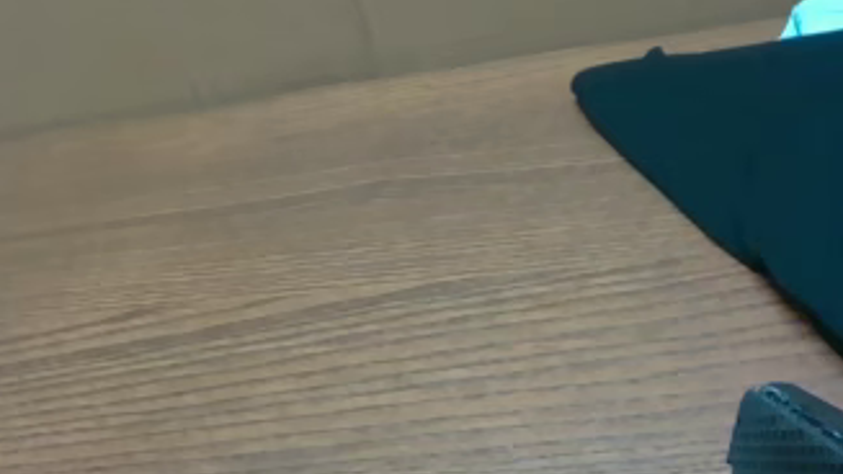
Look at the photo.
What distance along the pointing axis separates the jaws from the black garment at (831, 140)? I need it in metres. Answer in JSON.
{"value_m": 0.300}
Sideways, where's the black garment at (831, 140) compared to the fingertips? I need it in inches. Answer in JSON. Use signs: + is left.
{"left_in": -9.5}
